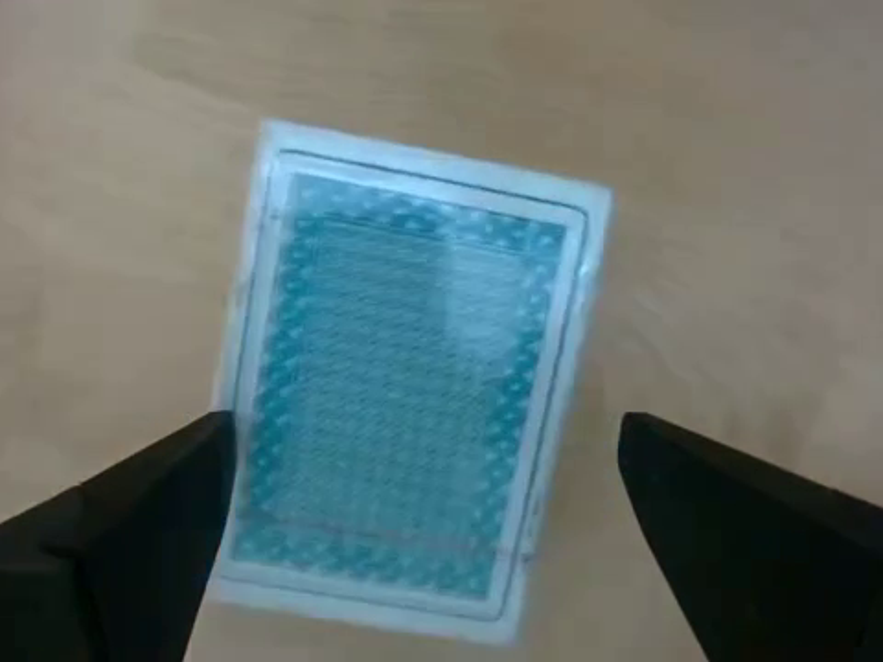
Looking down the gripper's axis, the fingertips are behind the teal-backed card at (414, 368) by 9 millimeters.
